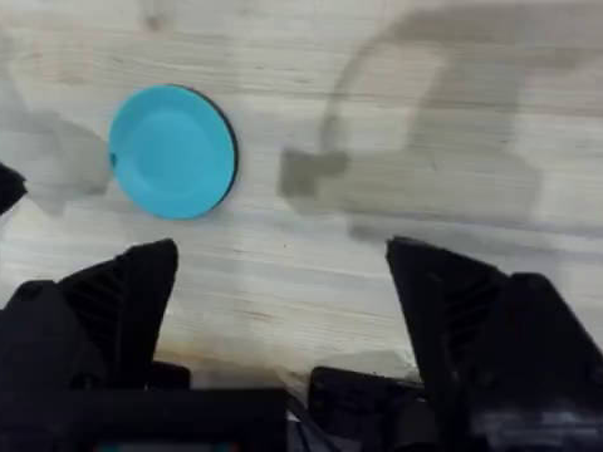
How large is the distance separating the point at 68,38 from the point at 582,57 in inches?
15.58

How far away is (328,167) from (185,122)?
12.5 cm

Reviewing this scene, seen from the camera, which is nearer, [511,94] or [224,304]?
[511,94]

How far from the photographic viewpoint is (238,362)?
0.451 m

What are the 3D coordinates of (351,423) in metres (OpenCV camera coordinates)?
(0.045, 0.182, 0.428)

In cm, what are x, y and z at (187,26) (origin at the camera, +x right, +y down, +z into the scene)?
(-9.0, -15.8, 35.9)

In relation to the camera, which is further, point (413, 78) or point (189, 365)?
point (189, 365)

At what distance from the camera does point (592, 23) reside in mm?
316

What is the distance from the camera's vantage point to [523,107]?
0.339m

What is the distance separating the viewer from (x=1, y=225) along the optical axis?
0.448 meters

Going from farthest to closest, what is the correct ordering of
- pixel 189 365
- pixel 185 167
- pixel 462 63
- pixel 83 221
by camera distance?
pixel 189 365
pixel 83 221
pixel 185 167
pixel 462 63

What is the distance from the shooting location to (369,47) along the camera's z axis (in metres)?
0.342

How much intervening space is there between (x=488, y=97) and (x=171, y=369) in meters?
0.379

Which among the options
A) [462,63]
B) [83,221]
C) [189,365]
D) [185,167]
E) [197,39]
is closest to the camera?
[462,63]

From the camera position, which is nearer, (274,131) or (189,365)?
(274,131)

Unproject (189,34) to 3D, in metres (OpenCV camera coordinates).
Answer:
(-0.090, -0.153, 0.361)

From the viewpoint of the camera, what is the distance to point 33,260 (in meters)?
0.456

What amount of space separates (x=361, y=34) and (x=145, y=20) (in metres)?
0.173

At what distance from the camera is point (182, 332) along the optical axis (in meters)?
0.451

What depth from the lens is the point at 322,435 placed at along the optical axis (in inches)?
16.57

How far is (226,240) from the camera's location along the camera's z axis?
1.353 feet

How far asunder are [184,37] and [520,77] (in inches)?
10.05
